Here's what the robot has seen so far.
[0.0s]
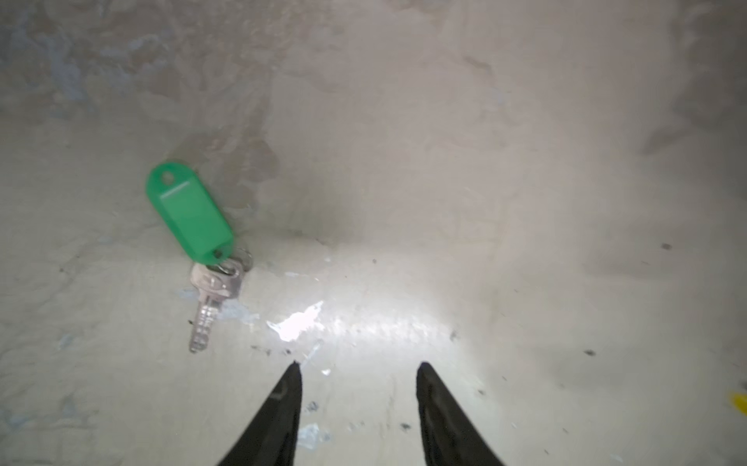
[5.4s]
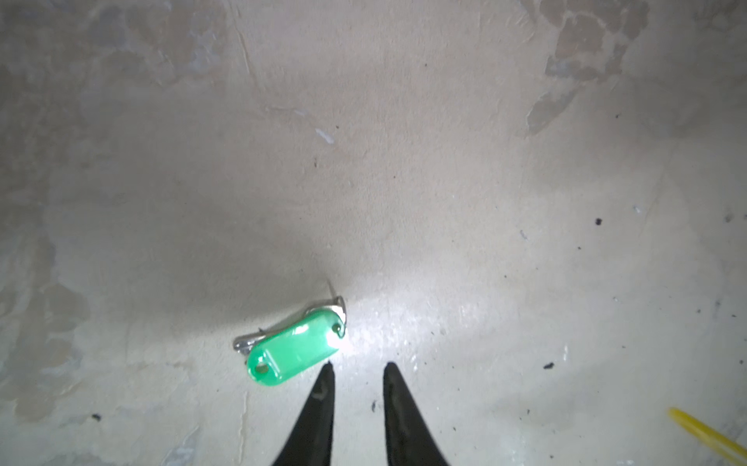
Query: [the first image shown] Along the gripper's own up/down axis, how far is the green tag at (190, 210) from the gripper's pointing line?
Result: 3.9cm up.
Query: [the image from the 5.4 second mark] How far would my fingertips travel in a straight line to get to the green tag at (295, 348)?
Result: Around 4.3cm.
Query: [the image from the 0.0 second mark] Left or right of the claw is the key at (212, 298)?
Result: Left.
